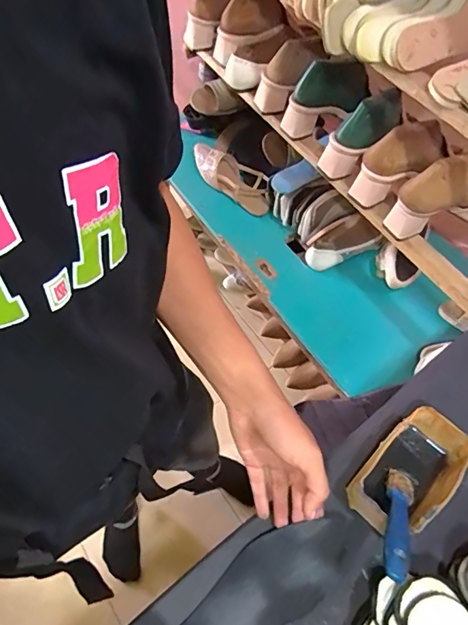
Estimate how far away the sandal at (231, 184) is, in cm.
109.7
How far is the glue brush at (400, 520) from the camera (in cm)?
42.7
